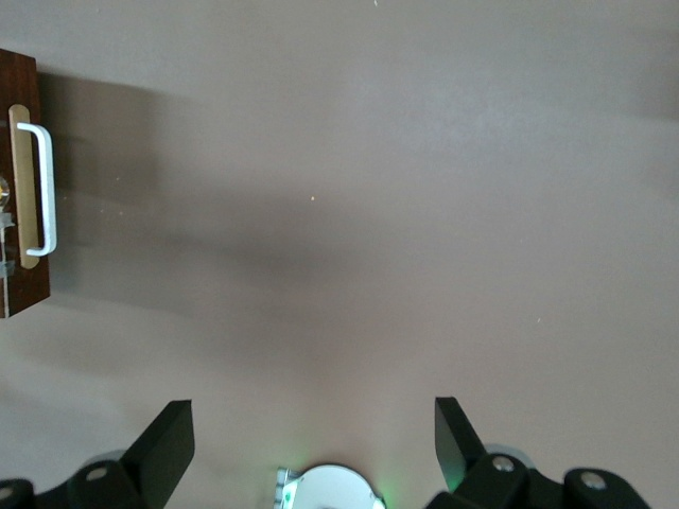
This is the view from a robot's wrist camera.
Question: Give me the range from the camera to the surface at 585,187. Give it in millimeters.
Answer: 567 mm, roughly.

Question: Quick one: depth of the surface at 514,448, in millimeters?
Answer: Looks like 682 mm.

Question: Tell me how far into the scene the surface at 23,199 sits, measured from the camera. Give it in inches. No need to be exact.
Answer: Estimated at 20 in.

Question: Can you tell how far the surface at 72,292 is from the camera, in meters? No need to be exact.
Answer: Estimated at 0.71 m.

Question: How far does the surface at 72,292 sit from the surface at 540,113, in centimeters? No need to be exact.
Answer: That's roughly 79 cm.

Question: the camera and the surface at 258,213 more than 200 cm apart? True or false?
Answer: false

